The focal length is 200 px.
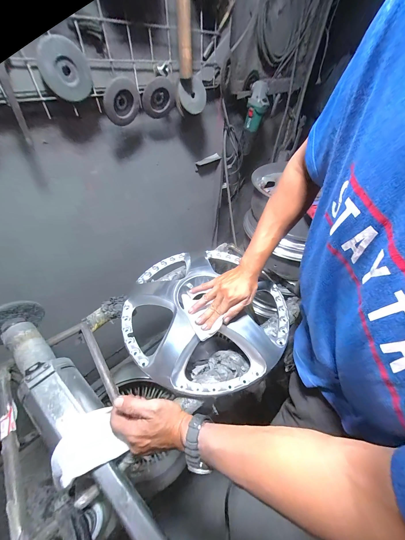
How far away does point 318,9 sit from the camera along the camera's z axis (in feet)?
2.613

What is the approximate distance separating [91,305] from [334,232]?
79.8 cm

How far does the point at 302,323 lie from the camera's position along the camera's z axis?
0.478 m

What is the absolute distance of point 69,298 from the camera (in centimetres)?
70.3

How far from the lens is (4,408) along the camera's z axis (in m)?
0.407

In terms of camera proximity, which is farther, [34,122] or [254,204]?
[254,204]

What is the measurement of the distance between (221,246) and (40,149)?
559mm

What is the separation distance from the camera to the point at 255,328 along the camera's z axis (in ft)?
1.572

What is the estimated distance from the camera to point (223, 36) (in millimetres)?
578

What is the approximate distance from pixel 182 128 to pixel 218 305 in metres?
0.593

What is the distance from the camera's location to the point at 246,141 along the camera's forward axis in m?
0.865

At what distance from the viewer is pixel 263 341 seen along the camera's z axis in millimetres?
471

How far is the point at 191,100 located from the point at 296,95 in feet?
2.270

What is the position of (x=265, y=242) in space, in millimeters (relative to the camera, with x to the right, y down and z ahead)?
(138, -60, 451)

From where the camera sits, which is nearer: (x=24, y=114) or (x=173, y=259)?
(x=24, y=114)

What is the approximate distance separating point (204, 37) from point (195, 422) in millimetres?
884

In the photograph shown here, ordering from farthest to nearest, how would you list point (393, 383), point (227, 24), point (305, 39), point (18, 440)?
point (305, 39) > point (227, 24) > point (18, 440) > point (393, 383)

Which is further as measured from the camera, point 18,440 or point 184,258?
point 184,258

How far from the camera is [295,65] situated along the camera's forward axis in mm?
883

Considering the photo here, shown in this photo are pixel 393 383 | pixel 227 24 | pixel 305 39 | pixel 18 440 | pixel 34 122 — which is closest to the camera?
pixel 393 383

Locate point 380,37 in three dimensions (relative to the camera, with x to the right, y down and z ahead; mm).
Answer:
(160, -209, 184)

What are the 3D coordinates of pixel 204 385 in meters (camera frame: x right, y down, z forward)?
(0.004, 0.238, 0.420)

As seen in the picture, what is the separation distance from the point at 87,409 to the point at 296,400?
0.446m
